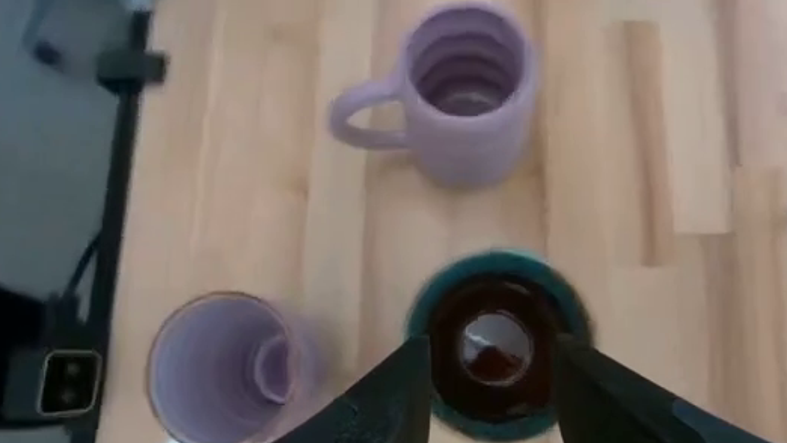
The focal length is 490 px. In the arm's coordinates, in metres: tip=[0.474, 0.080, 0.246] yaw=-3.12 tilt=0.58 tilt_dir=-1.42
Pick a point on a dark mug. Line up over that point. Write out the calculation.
Dark mug: pixel (493, 345)
Spot straight below the gripper: (492, 369)
Offset right in the image: about 0.001 m
Offset up in the image: about 0.015 m
Image right, in the arm's axes = (cos(yaw), sin(yaw)) = (cos(-3.12), sin(-3.12)) = (-1.000, -0.022)
Image up, in the arm's axes = (-sin(yaw), cos(yaw)) = (0.022, -1.000)
Move = offset right * image right + offset up * image up = 0.001 * (-1.000, -0.022) + 0.015 * (0.022, -1.000) = (-0.001, -0.015) m
Target = tip + move = (0.474, 0.080) + (-0.001, -0.015) = (0.473, 0.065) m
Length of the move = sqrt((-0.001)^2 + (-0.015)^2) = 0.015 m
Lined up to begin with (within 0.02 m)? 0.015 < 0.02, so yes
